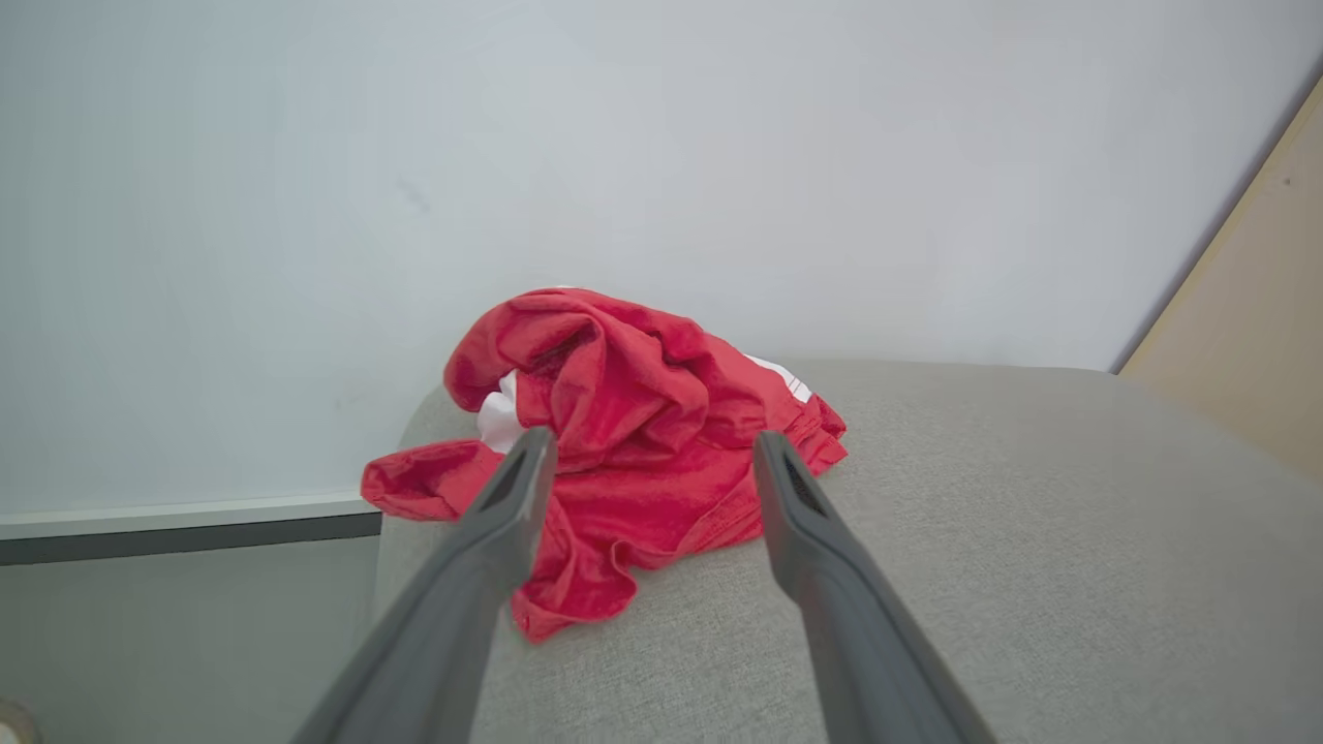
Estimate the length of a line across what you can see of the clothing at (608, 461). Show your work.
True size ≈ 16.3 cm
Opposite edges: (464, 338), (710, 549)
Apparent size = sqrt((710 - 464)^2 + (549 - 338)^2) = 324 px
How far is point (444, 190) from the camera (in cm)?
45.9
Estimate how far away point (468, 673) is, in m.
0.07
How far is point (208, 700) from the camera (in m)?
0.45
